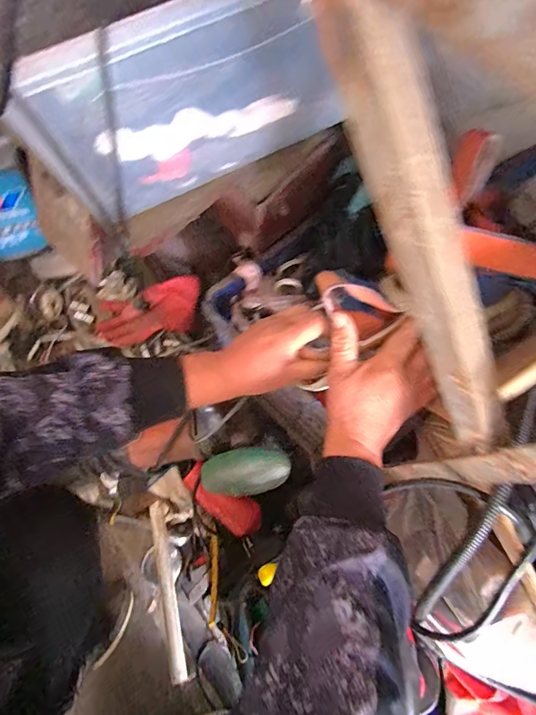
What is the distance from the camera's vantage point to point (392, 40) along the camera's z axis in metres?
0.17

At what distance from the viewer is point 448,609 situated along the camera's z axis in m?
0.43

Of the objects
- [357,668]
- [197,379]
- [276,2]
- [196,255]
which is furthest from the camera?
[196,255]

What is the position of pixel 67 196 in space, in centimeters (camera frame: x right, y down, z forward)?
(-30.4, -24.5, 60.2)

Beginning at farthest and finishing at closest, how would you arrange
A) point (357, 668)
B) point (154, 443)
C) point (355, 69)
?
point (154, 443) > point (357, 668) > point (355, 69)

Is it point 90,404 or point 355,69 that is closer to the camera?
point 355,69

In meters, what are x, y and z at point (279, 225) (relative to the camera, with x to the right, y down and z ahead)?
(0.018, -0.211, 0.637)

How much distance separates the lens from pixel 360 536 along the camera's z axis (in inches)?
12.84

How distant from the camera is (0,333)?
0.88 m

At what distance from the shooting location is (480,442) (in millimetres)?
305

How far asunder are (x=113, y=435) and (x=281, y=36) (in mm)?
386

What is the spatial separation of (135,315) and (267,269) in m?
0.33

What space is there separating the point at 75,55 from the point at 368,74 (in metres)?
0.21

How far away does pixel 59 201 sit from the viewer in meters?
0.62

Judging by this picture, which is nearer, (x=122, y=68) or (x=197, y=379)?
(x=122, y=68)

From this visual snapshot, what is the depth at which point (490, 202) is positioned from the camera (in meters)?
0.59

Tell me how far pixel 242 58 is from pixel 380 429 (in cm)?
36.1

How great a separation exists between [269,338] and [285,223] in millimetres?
280

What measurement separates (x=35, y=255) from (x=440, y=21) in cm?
92.9

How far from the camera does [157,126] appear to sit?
0.37 m

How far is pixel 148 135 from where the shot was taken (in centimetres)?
37.8

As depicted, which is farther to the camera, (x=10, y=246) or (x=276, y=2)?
(x=10, y=246)

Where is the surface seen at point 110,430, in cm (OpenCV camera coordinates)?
(-15.3, 7.1, 38.1)
